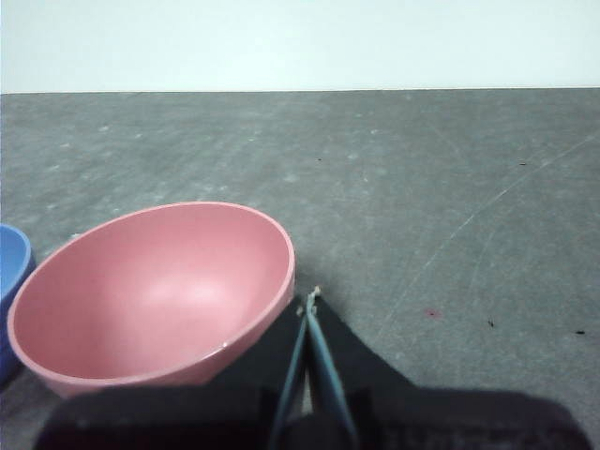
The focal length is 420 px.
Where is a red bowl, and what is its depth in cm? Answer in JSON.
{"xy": [155, 292], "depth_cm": 30.3}
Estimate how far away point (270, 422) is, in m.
0.070
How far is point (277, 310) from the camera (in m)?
0.209
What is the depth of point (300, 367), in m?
0.106
